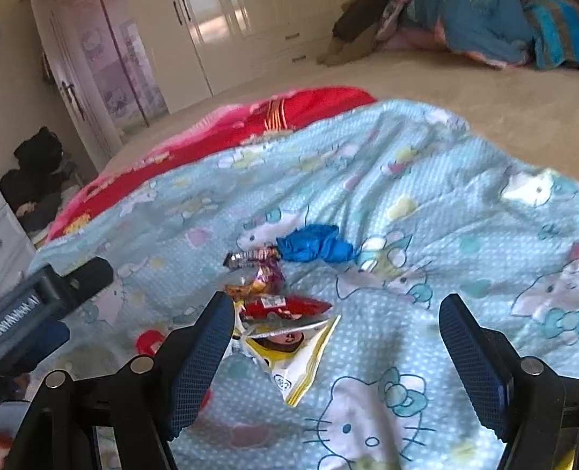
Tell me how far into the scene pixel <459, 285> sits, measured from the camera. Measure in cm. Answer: It's roughly 25 centimetres from the lens.
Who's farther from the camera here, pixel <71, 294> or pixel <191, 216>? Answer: Looks like pixel <191, 216>.
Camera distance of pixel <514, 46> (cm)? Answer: About 69 centimetres.
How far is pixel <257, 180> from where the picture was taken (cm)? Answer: Roughly 51 centimetres.
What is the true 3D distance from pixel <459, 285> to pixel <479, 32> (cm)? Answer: Estimated: 85 centimetres.
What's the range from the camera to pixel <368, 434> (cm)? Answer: 19 centimetres or so.
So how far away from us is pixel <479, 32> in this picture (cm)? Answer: Around 69 centimetres.
